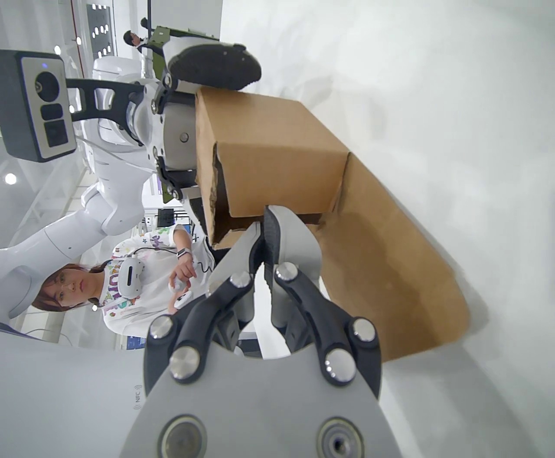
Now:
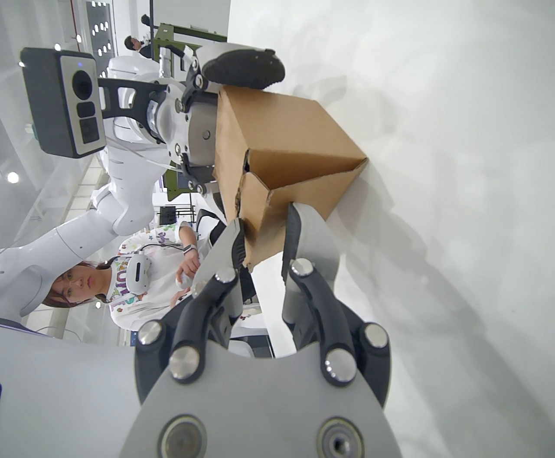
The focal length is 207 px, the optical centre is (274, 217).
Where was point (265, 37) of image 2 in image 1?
[254, 38]
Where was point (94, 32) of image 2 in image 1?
[94, 34]
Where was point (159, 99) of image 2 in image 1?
[138, 100]
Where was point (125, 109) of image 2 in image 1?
[104, 110]
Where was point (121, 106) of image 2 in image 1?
[100, 107]
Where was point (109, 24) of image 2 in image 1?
[109, 27]
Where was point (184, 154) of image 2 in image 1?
[160, 157]
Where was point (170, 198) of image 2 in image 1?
[165, 201]
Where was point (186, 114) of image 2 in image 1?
[161, 116]
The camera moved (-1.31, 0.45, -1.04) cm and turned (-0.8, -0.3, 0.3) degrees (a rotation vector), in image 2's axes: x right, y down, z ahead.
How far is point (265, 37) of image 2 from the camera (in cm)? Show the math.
Match in image 1: (254, 38)
Lens distortion: too large to triangulate
Depth by eye ~ 25.7 cm
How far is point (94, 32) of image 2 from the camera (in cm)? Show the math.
Match in image 1: (94, 34)
Lens distortion: too large to triangulate
Depth by eye ~ 402.4 cm
